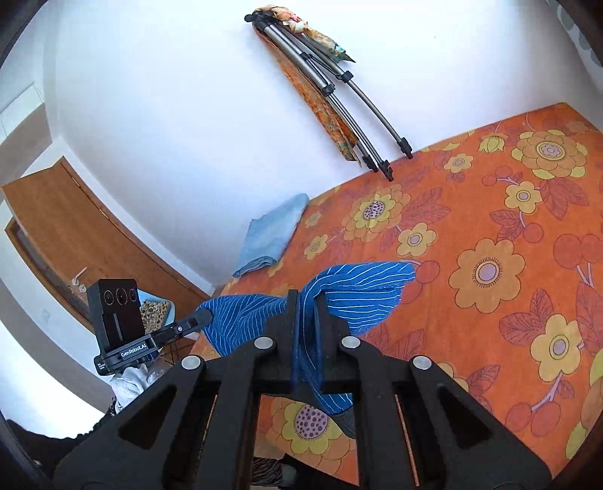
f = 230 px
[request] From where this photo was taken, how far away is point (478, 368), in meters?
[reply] approx. 0.157 meters
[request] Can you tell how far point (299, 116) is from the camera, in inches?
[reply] approx. 21.9 inches
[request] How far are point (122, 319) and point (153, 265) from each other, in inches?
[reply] approx. 69.1 inches
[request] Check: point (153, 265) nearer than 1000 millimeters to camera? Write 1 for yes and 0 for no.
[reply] 0
